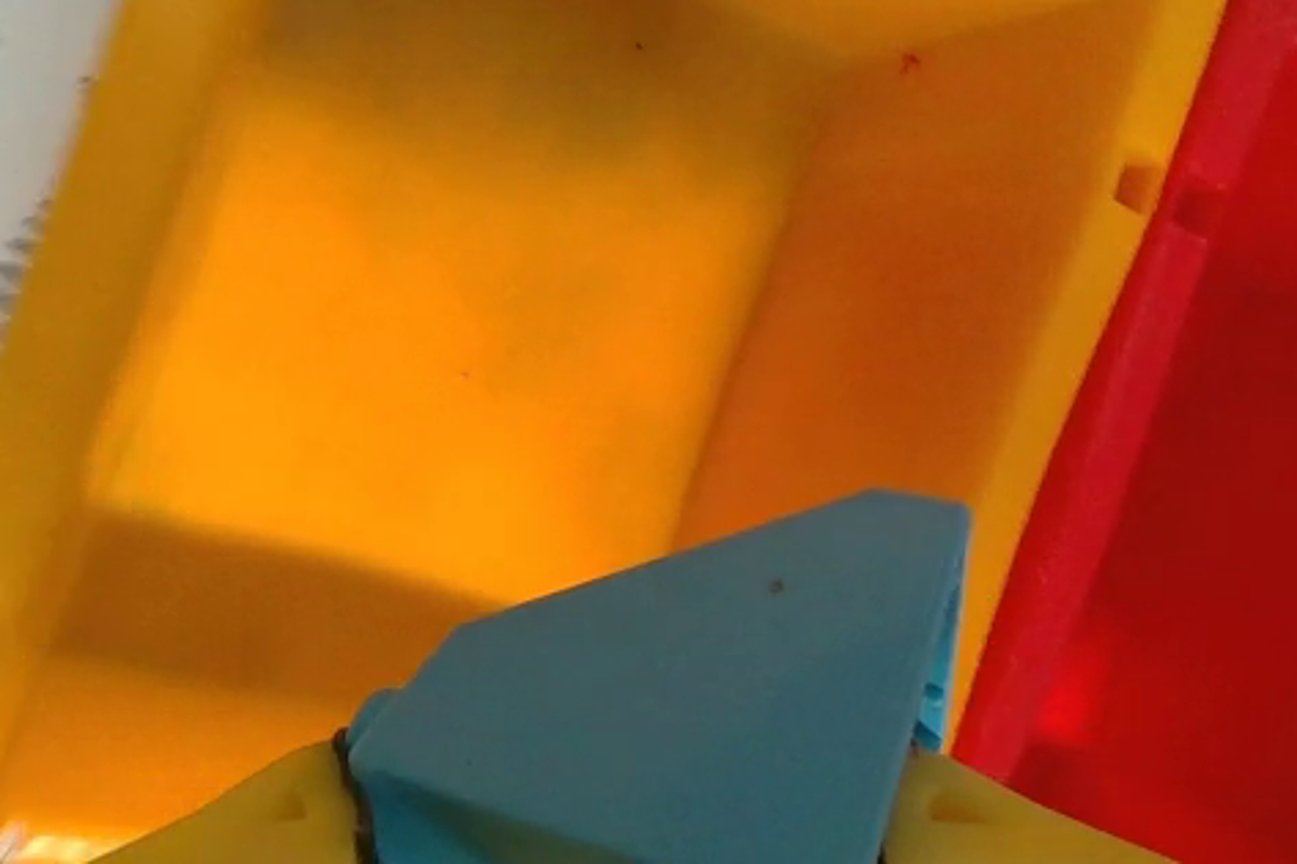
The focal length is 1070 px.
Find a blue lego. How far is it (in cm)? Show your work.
Position in the image: (632, 780)
Opposite edges: (355, 729), (890, 805)
Apparent span = sqrt((890 - 355)^2 + (805 - 729)^2) = 540 px
Physical span: about 4.2 cm
Distance from the camera = focal length * physical span / apparent span = 1070 * 4.2 / 540 = 8.3 cm
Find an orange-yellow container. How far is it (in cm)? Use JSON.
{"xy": [612, 165], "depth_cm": 19.0}
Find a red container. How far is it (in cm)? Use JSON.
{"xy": [1224, 678], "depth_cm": 22.8}
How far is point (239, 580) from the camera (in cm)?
18.0
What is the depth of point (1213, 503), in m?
0.240
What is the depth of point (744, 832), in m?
0.071
